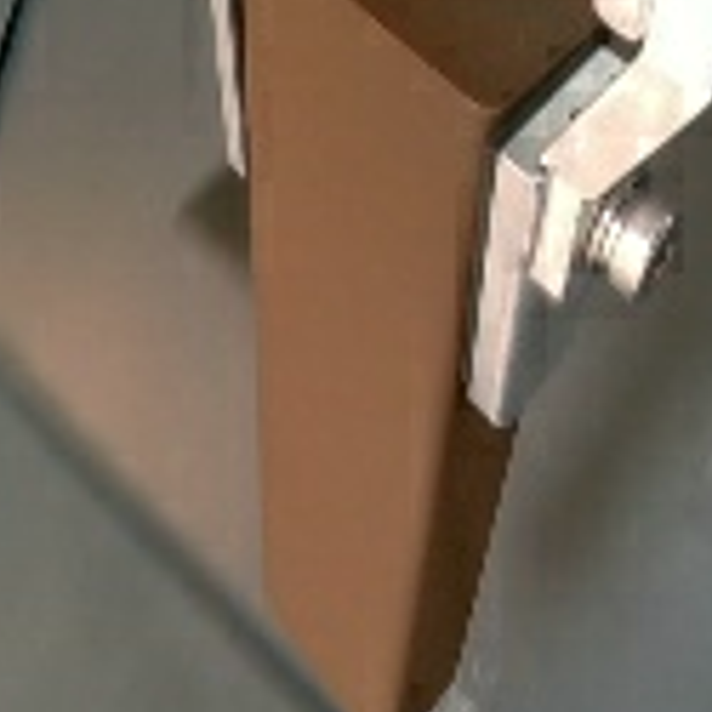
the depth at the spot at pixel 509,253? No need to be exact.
Its depth is about 114 mm.

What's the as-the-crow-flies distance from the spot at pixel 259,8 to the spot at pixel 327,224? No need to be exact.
27 mm or so.

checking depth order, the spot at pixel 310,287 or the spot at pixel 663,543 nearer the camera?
The spot at pixel 310,287, by the look of it.

